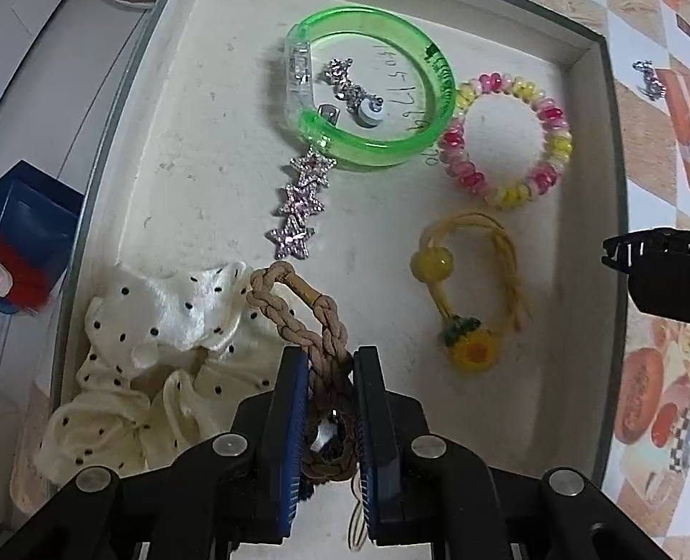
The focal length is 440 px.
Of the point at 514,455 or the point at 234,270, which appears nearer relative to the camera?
the point at 234,270

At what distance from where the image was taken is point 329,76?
7.07 inches

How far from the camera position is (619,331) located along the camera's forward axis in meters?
0.163

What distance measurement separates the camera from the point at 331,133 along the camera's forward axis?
158 millimetres

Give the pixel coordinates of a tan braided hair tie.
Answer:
(305, 322)

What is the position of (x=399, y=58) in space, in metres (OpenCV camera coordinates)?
(0.026, -0.103, 0.188)

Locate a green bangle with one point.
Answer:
(369, 86)

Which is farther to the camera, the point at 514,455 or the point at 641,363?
the point at 641,363

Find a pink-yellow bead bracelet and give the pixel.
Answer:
(507, 138)

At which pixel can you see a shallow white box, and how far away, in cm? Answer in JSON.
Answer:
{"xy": [607, 156], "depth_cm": 17.8}

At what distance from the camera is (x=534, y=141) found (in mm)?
197

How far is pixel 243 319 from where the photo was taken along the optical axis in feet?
0.499

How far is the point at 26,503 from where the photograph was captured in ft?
0.496

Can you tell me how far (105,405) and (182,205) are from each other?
8.4 centimetres

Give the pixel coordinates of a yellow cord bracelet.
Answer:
(471, 287)

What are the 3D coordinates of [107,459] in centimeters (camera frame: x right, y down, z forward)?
(-7.3, 5.8, 11.7)

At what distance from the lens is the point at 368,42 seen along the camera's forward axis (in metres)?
0.187

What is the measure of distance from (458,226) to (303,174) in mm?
69

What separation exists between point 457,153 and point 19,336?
815 millimetres

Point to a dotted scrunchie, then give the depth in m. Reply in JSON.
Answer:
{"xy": [154, 367], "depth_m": 0.136}

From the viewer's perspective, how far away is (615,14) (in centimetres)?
23.2

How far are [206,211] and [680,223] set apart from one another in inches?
10.61
